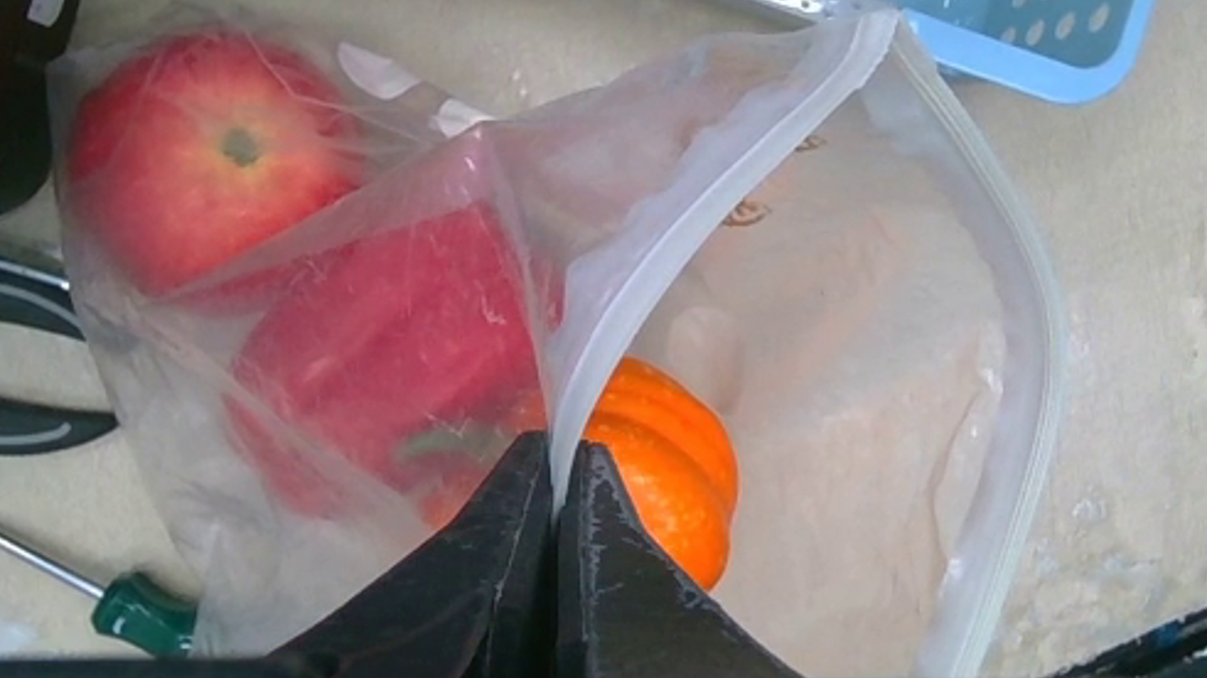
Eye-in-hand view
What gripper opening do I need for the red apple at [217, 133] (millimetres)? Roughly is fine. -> 70 mm
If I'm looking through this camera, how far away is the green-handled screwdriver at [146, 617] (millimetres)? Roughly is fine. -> 325 mm
